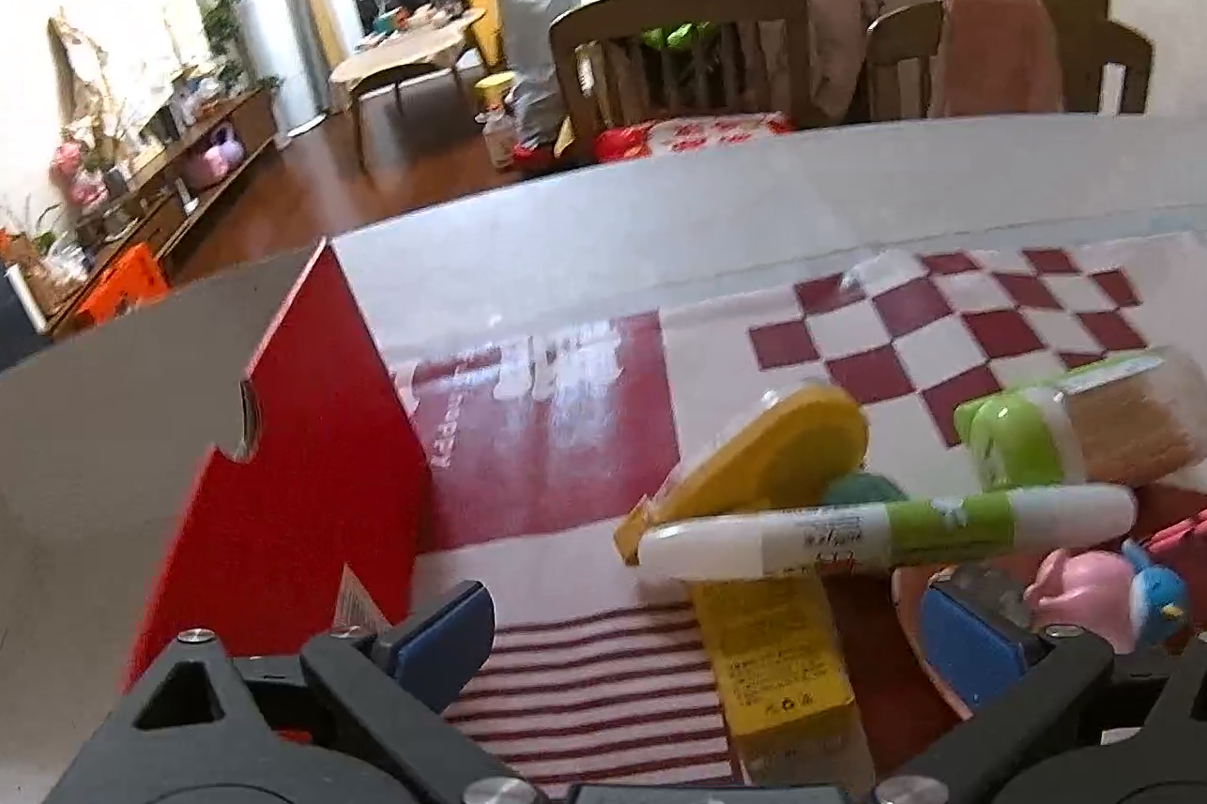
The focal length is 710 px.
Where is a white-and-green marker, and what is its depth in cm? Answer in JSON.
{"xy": [890, 536], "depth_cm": 17.8}
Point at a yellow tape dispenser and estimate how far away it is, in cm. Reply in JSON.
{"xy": [761, 460], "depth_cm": 21.5}
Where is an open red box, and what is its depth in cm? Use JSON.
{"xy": [275, 469], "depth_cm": 15.9}
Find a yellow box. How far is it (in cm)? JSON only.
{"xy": [781, 659], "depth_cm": 17.2}
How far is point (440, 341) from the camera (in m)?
0.353
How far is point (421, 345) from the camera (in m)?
0.354
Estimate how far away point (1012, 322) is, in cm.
29.1
